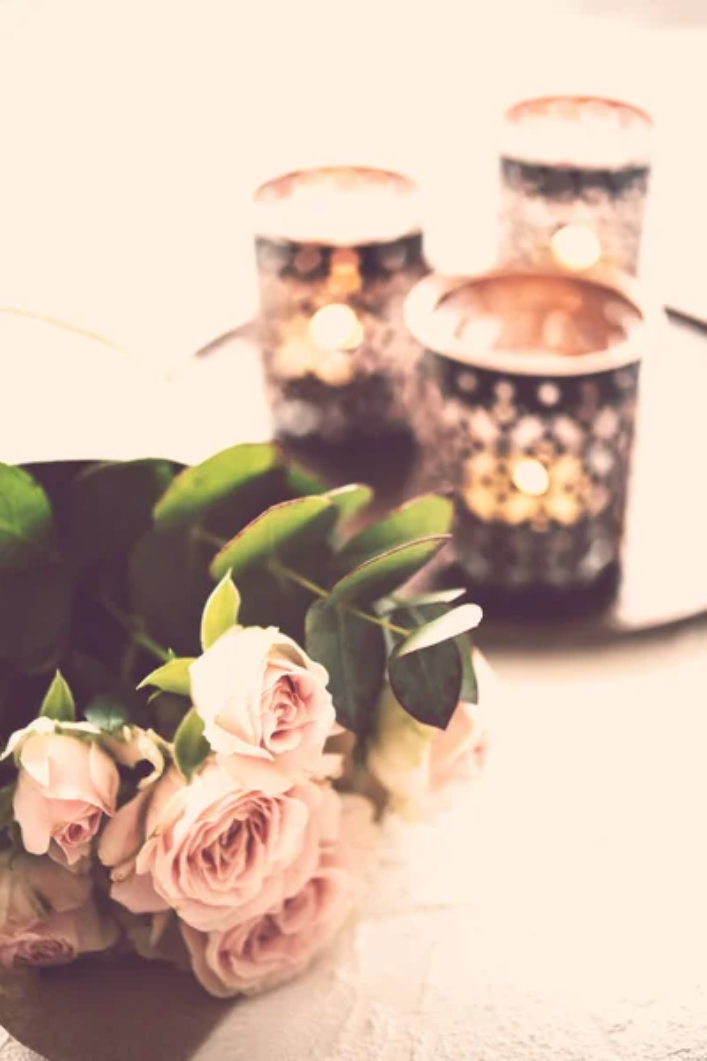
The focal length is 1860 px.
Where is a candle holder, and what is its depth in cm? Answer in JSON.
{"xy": [531, 423], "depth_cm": 49.3}
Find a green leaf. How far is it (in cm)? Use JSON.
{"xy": [349, 662], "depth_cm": 41.7}
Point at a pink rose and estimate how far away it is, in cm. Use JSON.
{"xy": [214, 847], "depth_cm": 40.0}
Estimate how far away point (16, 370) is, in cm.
45.2
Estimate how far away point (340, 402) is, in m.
0.572
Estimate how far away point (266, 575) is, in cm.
42.2
